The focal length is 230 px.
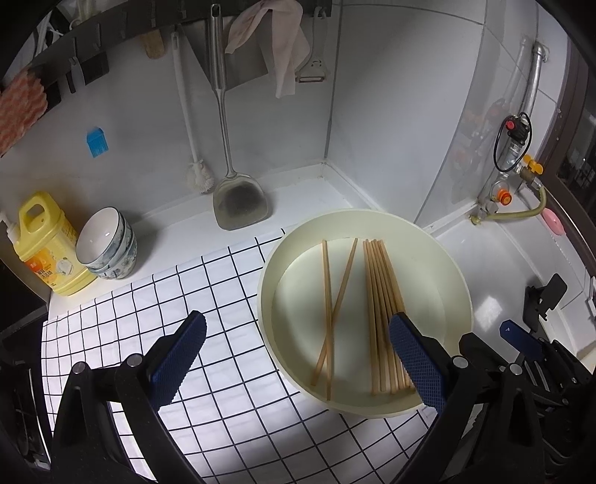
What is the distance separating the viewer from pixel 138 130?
261 mm

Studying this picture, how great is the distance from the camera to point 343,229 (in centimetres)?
36.0

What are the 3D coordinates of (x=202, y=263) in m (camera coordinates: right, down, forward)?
(-0.153, 0.024, 0.343)

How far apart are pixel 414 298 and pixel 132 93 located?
0.531 metres

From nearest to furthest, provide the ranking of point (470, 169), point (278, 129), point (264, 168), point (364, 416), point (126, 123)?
point (364, 416), point (126, 123), point (470, 169), point (278, 129), point (264, 168)

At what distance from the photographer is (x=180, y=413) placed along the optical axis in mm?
215

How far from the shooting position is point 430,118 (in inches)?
9.10

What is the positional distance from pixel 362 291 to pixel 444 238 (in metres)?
0.261

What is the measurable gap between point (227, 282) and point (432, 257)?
1.068ft

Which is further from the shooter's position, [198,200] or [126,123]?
[198,200]

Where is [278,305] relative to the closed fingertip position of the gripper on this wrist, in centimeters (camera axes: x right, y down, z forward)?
(-2.5, 4.1, 17.0)

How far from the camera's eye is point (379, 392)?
0.227 meters

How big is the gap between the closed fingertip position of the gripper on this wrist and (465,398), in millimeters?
101

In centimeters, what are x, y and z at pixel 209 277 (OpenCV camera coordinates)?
(-13.8, 4.5, 33.8)

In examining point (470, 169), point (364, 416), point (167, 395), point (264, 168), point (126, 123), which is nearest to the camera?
point (167, 395)

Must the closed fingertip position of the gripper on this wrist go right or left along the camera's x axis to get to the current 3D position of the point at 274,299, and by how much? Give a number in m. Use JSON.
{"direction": "left", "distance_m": 0.031}

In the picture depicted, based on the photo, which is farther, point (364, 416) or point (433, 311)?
point (433, 311)

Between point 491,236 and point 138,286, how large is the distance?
30.97 inches

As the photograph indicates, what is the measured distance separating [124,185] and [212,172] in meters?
0.174

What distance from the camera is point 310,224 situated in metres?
0.326

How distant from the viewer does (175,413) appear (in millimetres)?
214

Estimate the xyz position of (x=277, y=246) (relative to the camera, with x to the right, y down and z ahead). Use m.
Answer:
(-0.026, -0.003, 0.289)

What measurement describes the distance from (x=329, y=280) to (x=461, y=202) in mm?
360

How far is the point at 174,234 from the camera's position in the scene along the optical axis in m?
0.402

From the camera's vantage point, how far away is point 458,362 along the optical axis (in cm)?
6.2

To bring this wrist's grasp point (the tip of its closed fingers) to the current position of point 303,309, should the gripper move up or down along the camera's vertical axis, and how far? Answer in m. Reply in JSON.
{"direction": "down", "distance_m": 0.047}

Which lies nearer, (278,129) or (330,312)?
(330,312)
